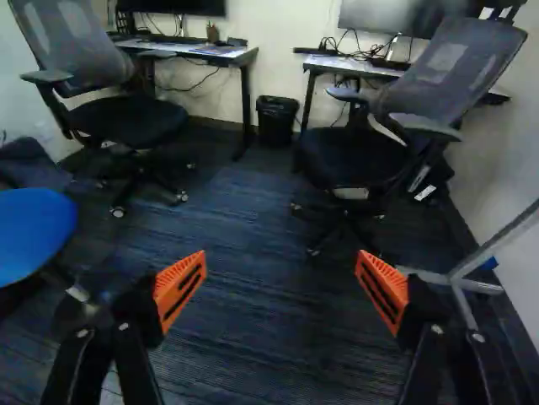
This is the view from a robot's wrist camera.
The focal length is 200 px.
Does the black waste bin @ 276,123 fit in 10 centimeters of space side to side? no
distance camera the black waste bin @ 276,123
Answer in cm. Depth: 181.5 centimeters.
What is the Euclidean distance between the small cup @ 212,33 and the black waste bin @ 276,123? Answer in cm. Around 84.1 centimeters.
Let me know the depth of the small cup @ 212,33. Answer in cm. 157.6 centimeters or so.
